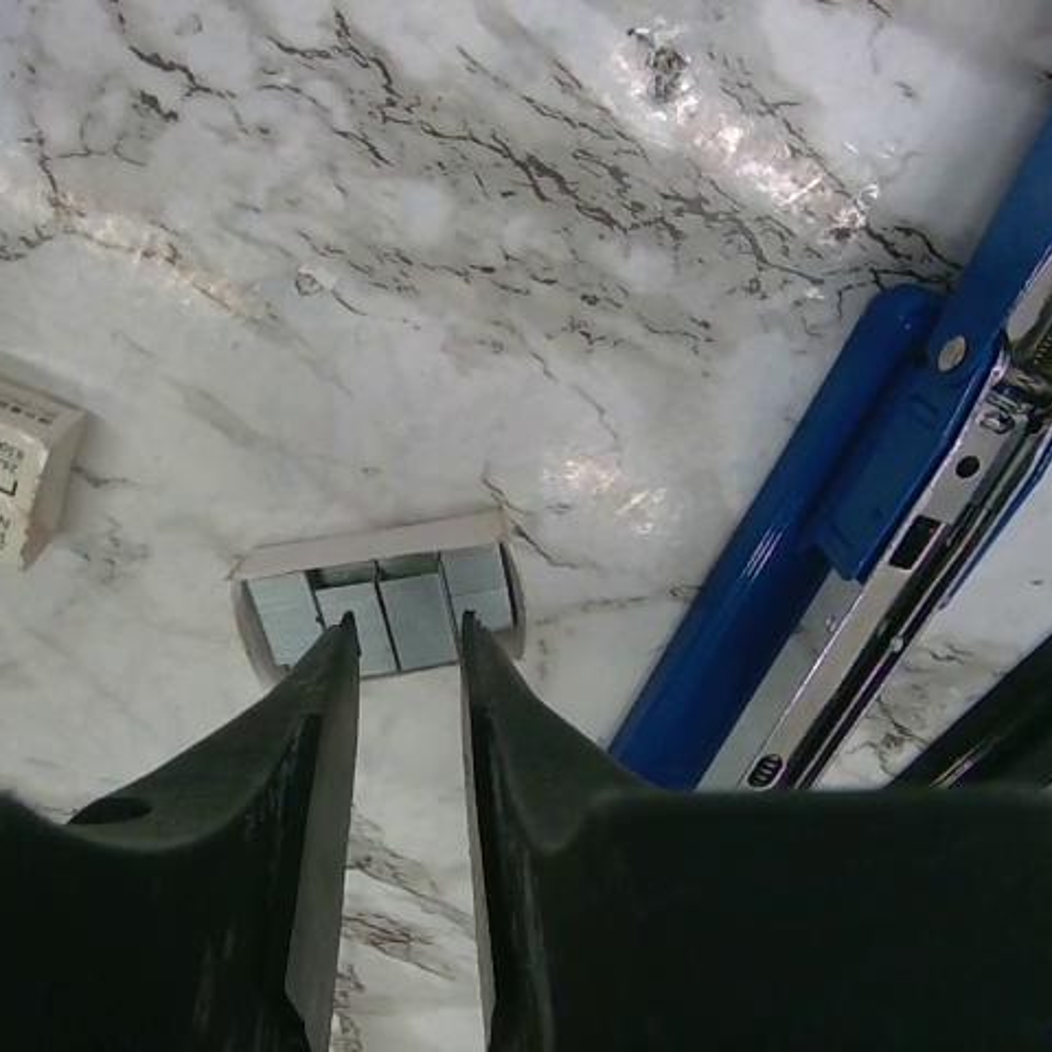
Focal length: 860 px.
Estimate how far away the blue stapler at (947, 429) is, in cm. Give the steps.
Real span ≈ 3.9 cm
Edge pixels: (841, 353), (1029, 489)
Span in the image = √((1029 - 841)² + (489 - 353)²) = 232 px
Distance from the camera = focal length × real span / span in the image = 860 × 3.9 / 232 = 14.5 cm
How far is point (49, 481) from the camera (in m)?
0.16
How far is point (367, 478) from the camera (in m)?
0.17
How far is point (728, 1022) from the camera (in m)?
0.03
